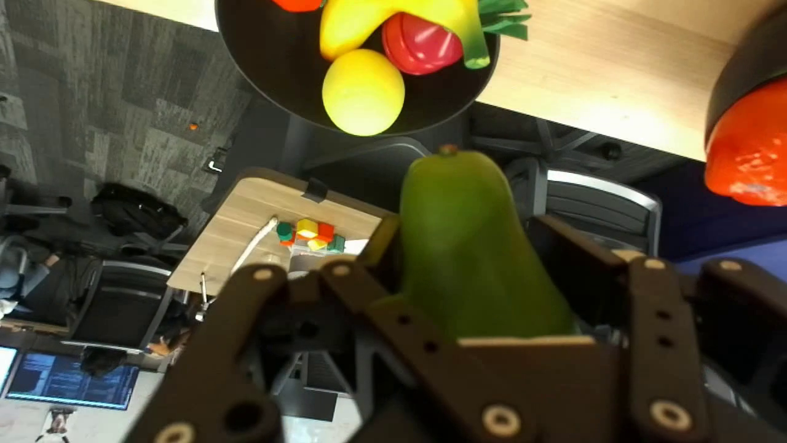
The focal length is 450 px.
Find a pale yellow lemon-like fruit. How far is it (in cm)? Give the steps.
Pixel: (364, 83)
Edge pixels: (332, 63), (392, 122)
Size in pixels = √((392 − 332)² + (122 − 63)²) = 84 px
Physical size ≈ 5.7 cm
Distance = focal length × physical size / size in pixels = 450 × 5.7 / 84 = 30.5 cm
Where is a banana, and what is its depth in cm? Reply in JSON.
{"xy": [356, 25], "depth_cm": 28.1}
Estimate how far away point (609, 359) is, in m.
0.090
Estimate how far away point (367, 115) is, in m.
0.309
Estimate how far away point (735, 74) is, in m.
0.294
